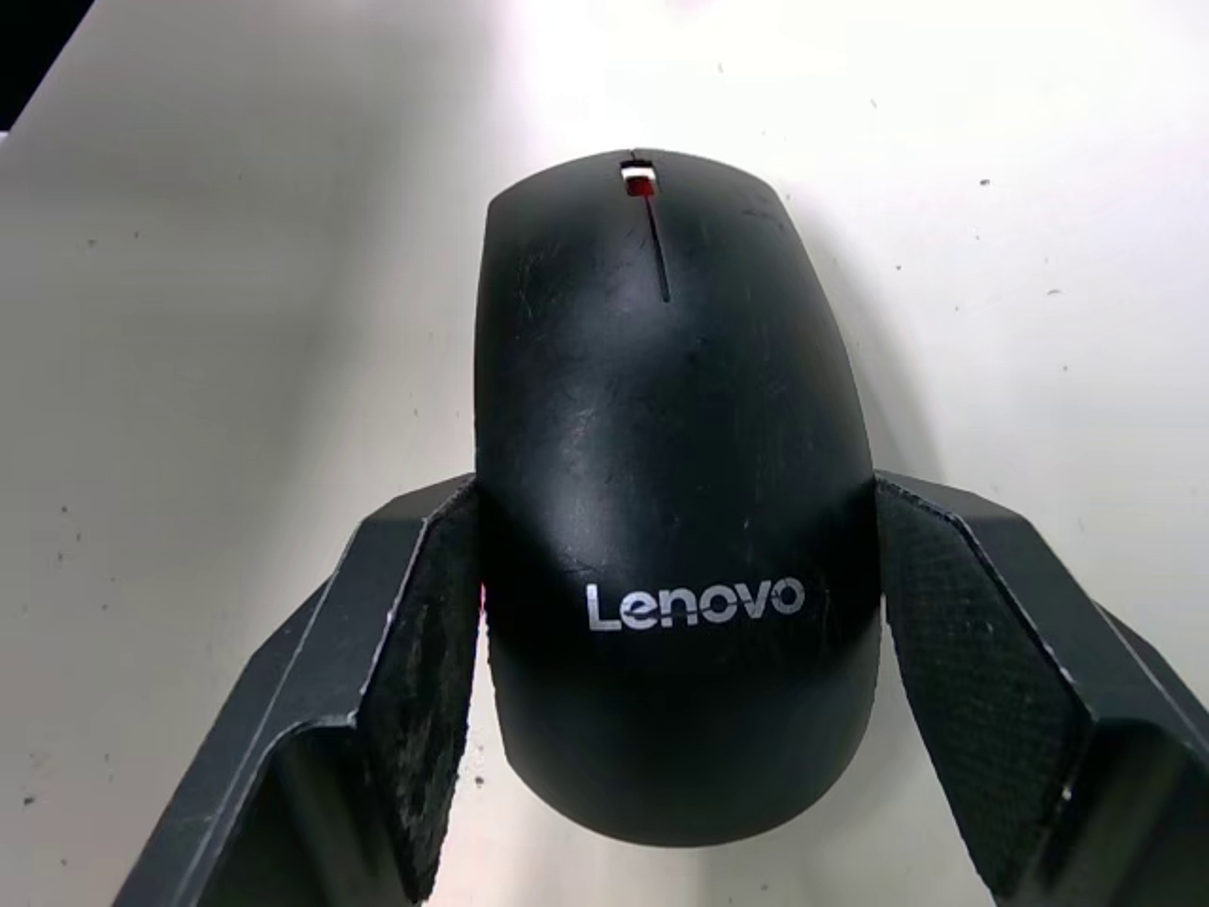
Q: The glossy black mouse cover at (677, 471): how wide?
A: Best guess: 5.0 cm.
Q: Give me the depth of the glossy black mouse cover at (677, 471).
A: I'd estimate 8.7 cm.
